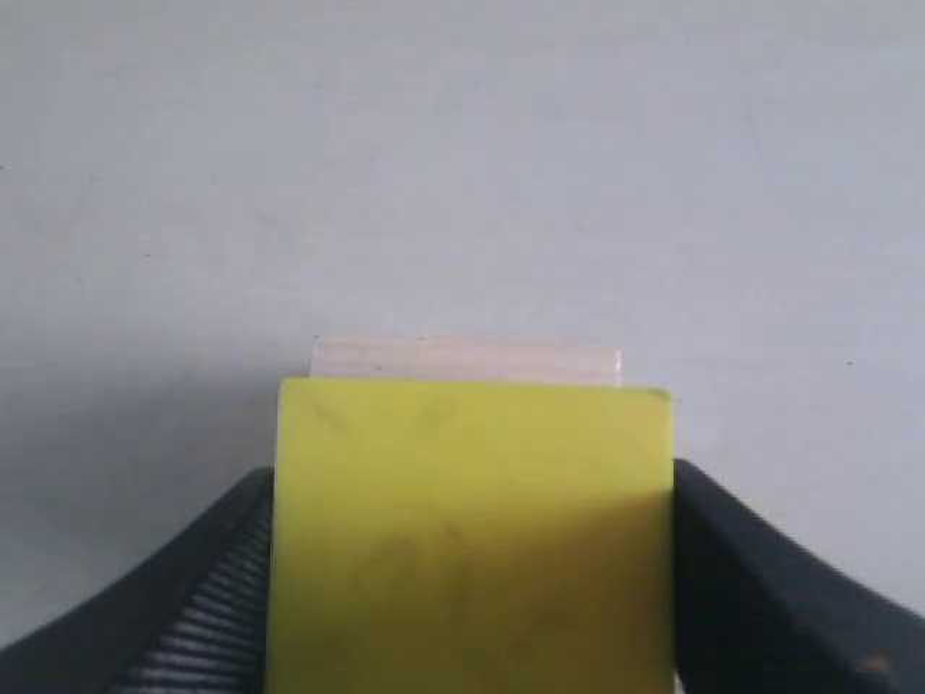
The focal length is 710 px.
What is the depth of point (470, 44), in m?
0.289
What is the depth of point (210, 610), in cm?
8.0
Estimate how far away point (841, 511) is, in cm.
24.9
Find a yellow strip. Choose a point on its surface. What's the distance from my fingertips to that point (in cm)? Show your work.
Where the fingertips would meet: at (469, 518), depth ≈ 12.0 cm
Yellow strip: at (473, 531), depth ≈ 9.7 cm
Ahead = object depth − fingertip depth = 9.7 − 12.0 = -2.3 cm
Right of the fingertips ≈ 0.0 cm
Down from the fingertips ≈ -0.5 cm
Distance = √(ahead² + right² + down²) = √((-2.3)² + 0.0² + (-0.5)²) = 2.4 cm
